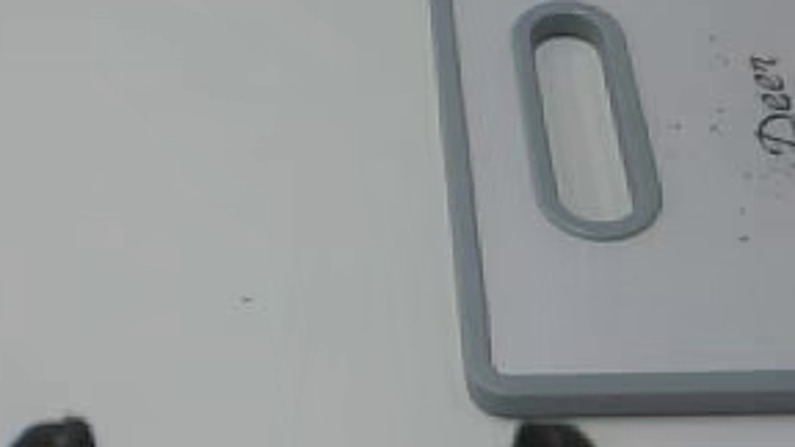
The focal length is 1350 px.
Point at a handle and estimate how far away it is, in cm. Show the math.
Position in the image: (547, 23)
Opposite edges: (525, 134), (641, 108)
Size in the image = √((641 - 525)² + (134 - 108)²) = 119 px
Actual size ≈ 4.1 cm
Depth = focal length × actual size / size in the image = 1350 × 4.1 / 119 = 46.5 cm
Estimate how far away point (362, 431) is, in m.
0.394
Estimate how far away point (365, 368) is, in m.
0.408
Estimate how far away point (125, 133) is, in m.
0.481
